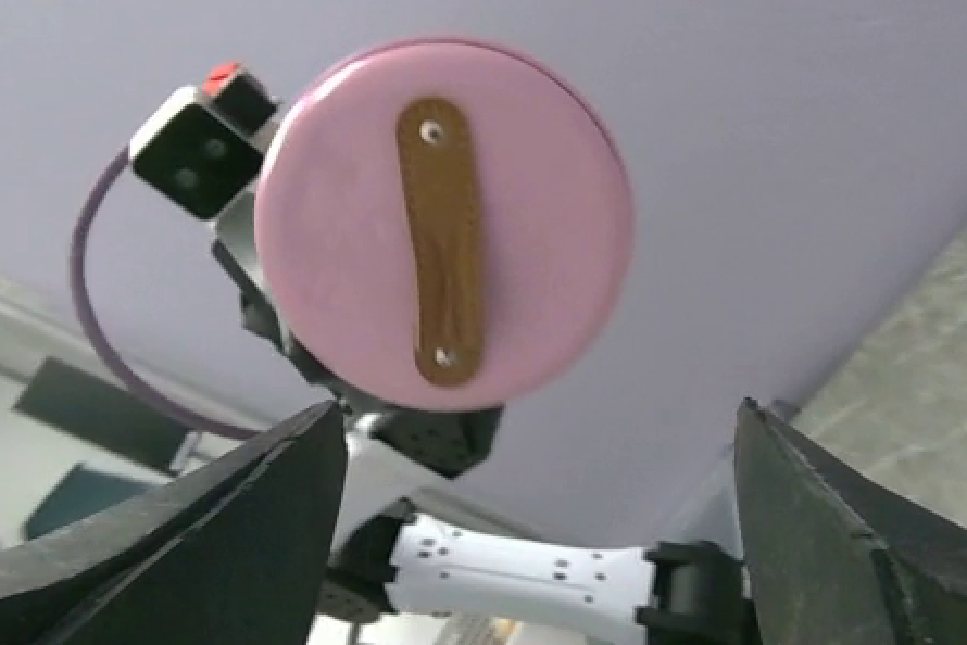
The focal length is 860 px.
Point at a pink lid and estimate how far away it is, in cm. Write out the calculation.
Position in the image: (329, 196)
Edge pixels: (257, 224), (631, 224)
Size in the image = 631 - 257 = 374 px
Actual size ≈ 10.2 cm
Distance from the camera = focal length * actual size / size in the image = 860 * 10.2 / 374 = 23.5 cm
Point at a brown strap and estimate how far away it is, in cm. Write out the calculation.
Position in the image: (442, 192)
Edge pixels: (432, 98), (456, 383)
Size in the image = sqrt((456 - 432)^2 + (383 - 98)^2) = 286 px
Actual size ≈ 8.0 cm
Distance from the camera = focal length * actual size / size in the image = 860 * 8.0 / 286 = 24.1 cm
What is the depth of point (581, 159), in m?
0.229
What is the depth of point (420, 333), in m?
0.238
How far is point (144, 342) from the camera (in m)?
0.872
